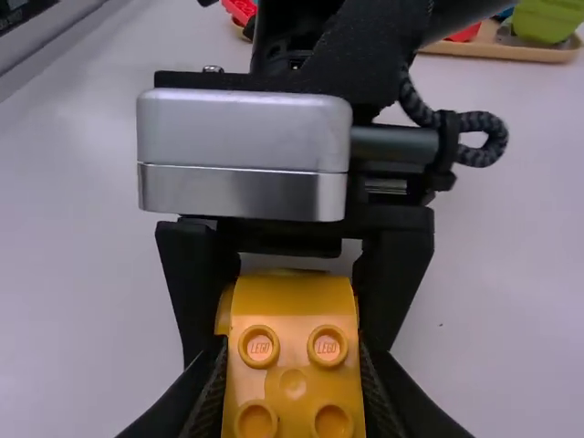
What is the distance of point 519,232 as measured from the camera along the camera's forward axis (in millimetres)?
216

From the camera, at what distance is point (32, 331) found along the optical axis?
171mm

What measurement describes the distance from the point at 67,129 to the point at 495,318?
0.323m

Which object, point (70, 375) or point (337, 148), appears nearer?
point (337, 148)

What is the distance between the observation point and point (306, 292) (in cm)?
9.9

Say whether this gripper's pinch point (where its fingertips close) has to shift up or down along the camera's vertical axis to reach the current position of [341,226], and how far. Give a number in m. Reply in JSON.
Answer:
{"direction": "up", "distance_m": 0.034}

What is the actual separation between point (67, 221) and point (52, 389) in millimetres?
103

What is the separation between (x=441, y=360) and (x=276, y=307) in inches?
4.25

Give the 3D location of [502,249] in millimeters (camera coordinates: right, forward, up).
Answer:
(122, 207, -15)

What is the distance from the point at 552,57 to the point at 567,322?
31.1 centimetres

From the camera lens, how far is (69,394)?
0.153 m

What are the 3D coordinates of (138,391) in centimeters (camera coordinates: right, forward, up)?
(-6.7, 15.4, -7.3)

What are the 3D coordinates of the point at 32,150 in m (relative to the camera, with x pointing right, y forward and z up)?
(-0.194, 0.263, 0.054)

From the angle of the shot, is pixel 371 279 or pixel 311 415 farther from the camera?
pixel 371 279

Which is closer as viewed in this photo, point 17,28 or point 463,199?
point 463,199

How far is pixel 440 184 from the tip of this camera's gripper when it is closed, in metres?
0.068

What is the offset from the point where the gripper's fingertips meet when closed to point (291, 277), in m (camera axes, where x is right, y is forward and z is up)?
(-0.001, 0.010, 0.019)

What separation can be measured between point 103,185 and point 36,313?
0.093 meters

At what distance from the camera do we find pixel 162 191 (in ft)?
0.259

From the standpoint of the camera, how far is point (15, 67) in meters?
0.323

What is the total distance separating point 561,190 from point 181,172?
0.265 meters

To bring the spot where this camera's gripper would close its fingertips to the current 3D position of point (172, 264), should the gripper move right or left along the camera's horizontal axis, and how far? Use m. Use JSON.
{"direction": "left", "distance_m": 0.040}

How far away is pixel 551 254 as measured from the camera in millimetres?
206

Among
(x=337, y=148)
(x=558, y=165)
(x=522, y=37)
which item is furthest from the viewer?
(x=522, y=37)

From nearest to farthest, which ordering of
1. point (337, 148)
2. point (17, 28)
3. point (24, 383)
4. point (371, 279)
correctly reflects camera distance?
point (337, 148) → point (371, 279) → point (24, 383) → point (17, 28)

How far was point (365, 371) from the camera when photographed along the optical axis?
0.079 meters

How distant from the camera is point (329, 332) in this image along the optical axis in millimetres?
89
